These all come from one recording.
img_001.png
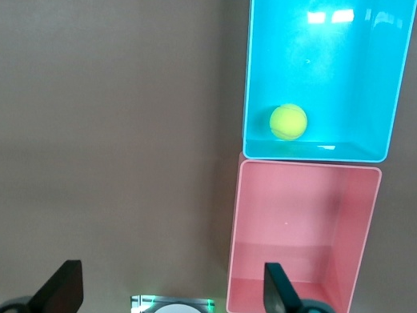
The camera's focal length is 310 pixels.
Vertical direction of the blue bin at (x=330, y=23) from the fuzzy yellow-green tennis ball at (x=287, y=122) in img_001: up
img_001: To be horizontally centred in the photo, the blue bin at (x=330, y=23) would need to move left.
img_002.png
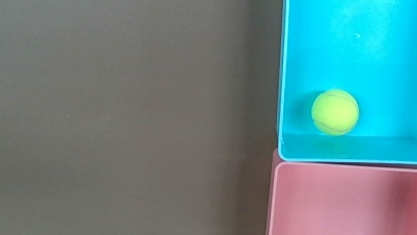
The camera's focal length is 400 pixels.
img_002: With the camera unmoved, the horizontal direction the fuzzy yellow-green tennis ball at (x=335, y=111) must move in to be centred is left.
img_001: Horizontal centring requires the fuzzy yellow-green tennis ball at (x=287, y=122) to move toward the left.
